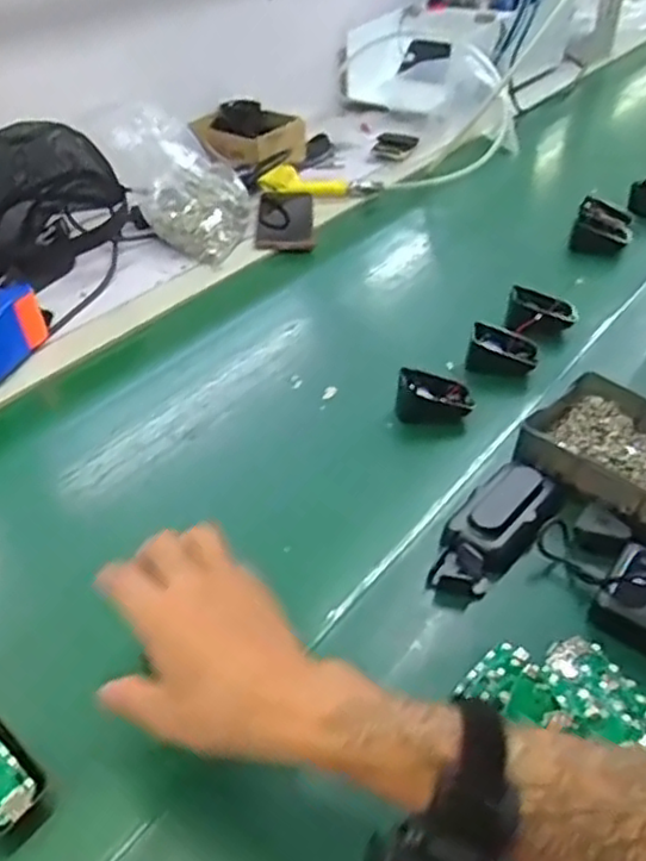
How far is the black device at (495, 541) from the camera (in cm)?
57.2
